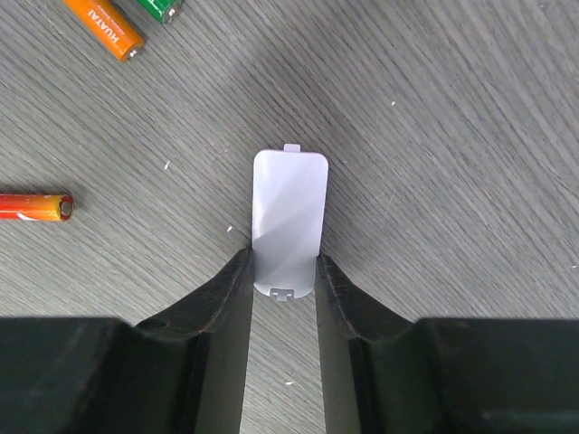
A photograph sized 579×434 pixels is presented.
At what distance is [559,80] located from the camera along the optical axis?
4.53 inches

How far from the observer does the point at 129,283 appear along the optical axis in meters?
0.159

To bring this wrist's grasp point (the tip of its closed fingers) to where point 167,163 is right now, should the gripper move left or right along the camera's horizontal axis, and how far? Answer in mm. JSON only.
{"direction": "left", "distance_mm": 43}

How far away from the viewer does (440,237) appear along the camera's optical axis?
143 millimetres

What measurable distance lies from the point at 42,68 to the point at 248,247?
0.096 meters

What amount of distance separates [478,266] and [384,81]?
87mm

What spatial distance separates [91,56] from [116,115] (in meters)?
0.020

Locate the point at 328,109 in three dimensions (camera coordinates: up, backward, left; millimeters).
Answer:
(37, -122, -13)

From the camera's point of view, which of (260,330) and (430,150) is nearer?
(430,150)

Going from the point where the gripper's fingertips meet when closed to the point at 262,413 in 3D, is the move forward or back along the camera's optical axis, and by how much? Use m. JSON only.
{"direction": "forward", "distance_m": 0.047}

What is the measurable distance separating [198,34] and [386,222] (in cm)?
9.5

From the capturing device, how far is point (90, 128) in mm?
128

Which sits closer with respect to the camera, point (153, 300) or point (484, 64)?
point (484, 64)

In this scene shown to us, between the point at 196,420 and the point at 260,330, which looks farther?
the point at 260,330

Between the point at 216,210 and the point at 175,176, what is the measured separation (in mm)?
20

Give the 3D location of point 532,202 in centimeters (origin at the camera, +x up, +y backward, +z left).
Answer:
(0.6, -13.4, -9.3)

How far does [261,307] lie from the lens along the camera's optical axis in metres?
0.163

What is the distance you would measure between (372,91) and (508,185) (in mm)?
64

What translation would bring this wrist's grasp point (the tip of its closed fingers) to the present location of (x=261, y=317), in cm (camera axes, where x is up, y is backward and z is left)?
(-2.9, -1.6, 1.1)

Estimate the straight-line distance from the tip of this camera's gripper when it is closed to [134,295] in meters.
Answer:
0.073

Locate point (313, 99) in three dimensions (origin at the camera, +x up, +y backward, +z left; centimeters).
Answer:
(4.0, -12.1, -0.8)

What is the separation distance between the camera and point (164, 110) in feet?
0.408

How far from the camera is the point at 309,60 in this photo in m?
0.115

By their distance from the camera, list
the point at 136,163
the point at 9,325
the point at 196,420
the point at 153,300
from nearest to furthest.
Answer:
the point at 9,325
the point at 196,420
the point at 136,163
the point at 153,300

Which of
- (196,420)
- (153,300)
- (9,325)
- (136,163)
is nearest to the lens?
(9,325)

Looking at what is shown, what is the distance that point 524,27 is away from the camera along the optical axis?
0.357ft

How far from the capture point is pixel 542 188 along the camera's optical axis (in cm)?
13.2
